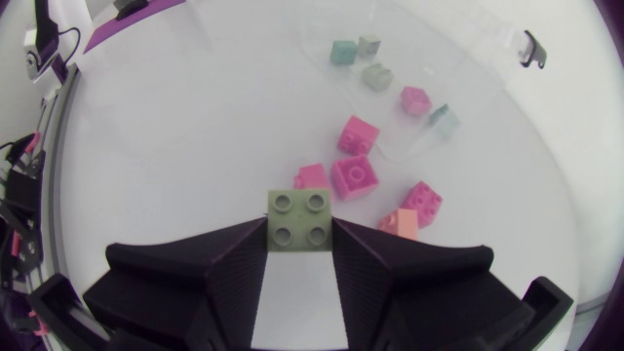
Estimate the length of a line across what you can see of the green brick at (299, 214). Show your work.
Actual size ≈ 2.8 cm
Endpoints: (299, 190), (299, 251)
Apparent size = 251 - 190 = 61 px
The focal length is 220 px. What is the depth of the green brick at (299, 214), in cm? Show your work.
Distance = focal length × actual size / apparent size = 220 × 2.8 / 61 = 10.1 cm
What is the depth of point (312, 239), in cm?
9.6
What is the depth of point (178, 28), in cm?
34.2
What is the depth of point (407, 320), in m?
0.031
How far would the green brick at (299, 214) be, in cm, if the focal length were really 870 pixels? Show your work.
Distance = focal length × actual size / apparent size = 870 × 2.8 / 61 = 39.9 cm
